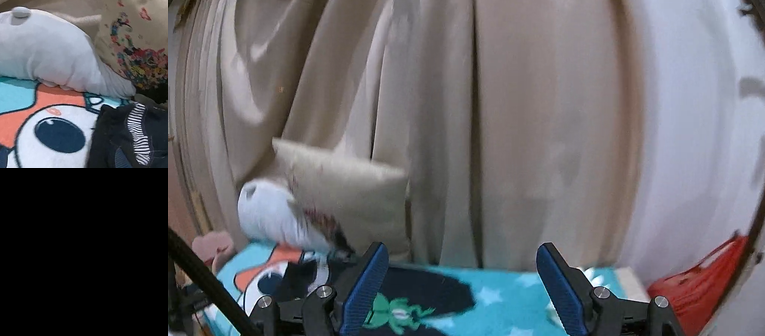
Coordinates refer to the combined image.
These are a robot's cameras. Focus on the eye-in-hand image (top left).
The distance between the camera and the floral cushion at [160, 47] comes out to 32.0 centimeters.
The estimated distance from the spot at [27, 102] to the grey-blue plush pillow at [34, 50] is 12.3 centimeters.
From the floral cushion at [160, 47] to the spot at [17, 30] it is 31.9 centimeters.
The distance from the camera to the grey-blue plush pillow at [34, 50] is 37.8 centimeters.
